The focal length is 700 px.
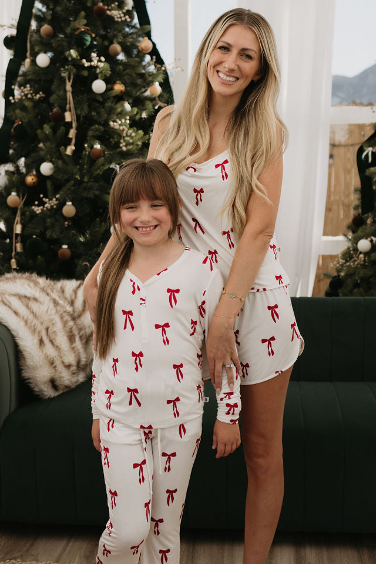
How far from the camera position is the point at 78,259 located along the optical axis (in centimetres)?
330

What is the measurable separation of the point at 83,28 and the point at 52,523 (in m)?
2.14

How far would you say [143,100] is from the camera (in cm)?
343

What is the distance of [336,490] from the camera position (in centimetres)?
225

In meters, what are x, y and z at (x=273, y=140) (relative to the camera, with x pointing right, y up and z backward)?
(0.21, 0.34, -1.70)

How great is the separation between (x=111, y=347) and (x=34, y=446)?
0.79 m

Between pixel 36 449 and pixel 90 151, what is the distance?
151cm

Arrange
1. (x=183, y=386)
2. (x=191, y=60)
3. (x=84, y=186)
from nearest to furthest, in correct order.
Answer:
(x=183, y=386)
(x=84, y=186)
(x=191, y=60)

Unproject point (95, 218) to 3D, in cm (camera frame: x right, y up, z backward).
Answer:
(-45, 31, -337)

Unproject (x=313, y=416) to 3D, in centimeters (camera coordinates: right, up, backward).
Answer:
(41, -44, -229)

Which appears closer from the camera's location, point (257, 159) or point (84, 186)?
point (257, 159)

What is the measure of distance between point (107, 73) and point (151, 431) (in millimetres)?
2079

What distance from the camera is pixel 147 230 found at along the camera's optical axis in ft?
5.24

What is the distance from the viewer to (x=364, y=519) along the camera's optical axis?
7.43ft

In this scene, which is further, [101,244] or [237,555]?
[101,244]

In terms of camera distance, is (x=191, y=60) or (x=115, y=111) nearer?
(x=115, y=111)

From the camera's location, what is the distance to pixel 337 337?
2.80 m

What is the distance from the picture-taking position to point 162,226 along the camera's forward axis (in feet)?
5.26

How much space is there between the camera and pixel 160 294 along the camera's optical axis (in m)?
1.60

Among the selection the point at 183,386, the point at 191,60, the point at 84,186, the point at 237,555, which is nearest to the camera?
the point at 183,386

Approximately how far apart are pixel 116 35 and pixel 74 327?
1495 mm

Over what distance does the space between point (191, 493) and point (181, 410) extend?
2.42 feet

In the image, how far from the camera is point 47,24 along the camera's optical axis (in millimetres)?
3256
